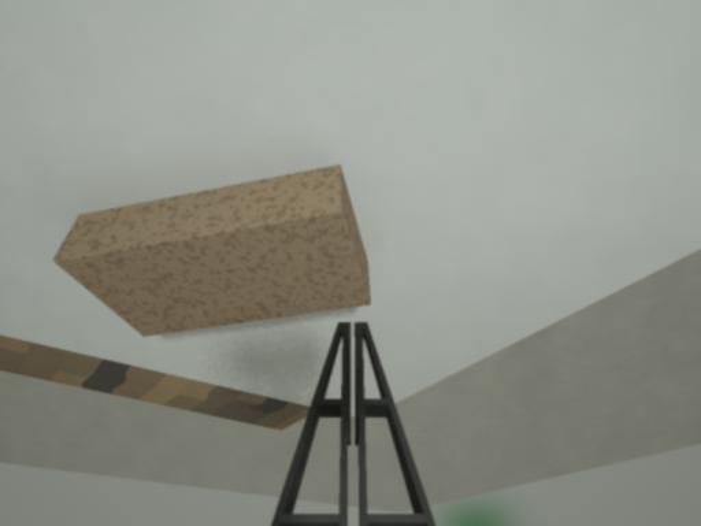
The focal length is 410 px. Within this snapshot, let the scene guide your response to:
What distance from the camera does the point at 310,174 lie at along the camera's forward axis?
207 mm

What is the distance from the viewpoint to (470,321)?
0.325m

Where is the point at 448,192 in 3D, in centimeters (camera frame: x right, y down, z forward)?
(5.3, -3.8, 22.3)

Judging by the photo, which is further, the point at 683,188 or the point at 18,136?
the point at 683,188

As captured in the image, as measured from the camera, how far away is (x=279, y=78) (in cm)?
17.4

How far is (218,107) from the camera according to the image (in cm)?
18.3

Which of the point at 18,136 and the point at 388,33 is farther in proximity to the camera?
the point at 18,136

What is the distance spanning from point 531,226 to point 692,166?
8.1cm

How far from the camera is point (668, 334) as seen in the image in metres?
2.026

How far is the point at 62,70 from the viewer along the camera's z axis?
16.9 cm

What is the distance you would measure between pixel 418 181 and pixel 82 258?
0.174 m

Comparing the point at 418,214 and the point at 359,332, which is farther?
the point at 418,214

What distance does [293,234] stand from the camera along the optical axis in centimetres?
19.6

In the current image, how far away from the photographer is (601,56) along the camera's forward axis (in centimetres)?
17.0

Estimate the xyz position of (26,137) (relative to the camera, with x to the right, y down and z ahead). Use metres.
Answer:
(-0.151, -0.058, 0.192)

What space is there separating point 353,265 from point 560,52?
0.424ft

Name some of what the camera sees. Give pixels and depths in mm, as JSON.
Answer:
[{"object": "box", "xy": [223, 254], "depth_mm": 206}]

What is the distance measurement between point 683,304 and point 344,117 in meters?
2.217
